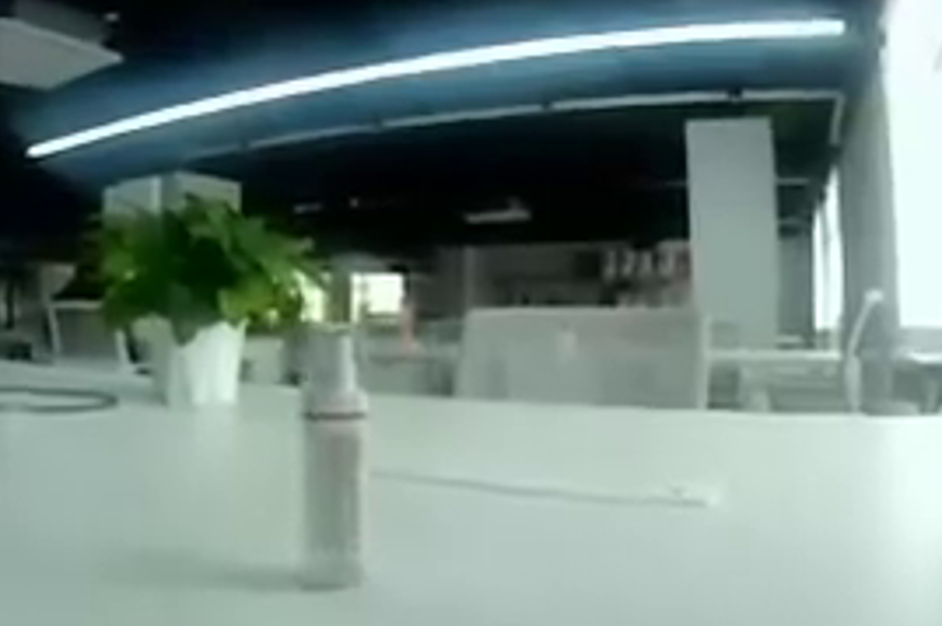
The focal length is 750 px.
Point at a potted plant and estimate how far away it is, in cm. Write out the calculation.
Pixel: (204, 271)
Opposite edges: (103, 300), (299, 300)
Size in pixels = 299 - 103 = 196 px
Actual size ≈ 28.9 cm
Distance = focal length · actual size / size in pixels = 750 · 28.9 / 196 = 110.6 cm
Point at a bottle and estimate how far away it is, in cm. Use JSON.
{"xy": [330, 375], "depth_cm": 33.4}
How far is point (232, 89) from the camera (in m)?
4.427
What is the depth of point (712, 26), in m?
3.576
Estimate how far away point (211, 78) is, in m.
4.443
